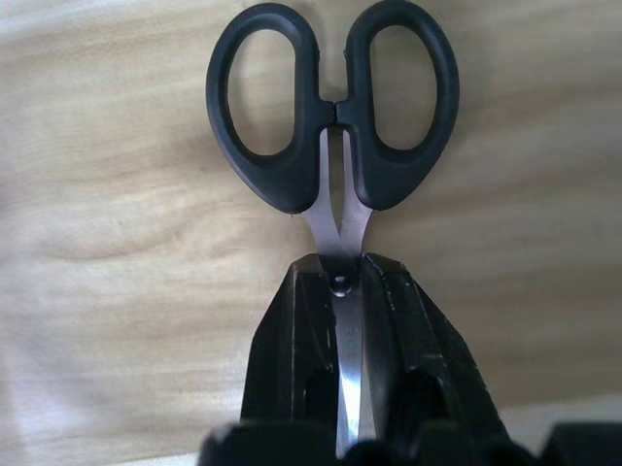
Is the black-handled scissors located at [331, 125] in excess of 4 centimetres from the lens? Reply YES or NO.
YES
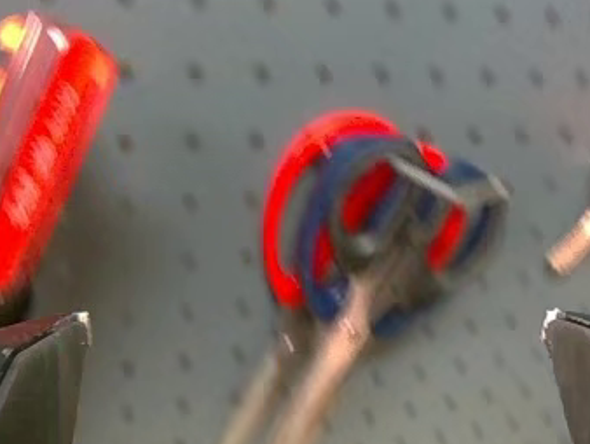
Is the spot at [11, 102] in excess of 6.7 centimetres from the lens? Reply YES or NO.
YES
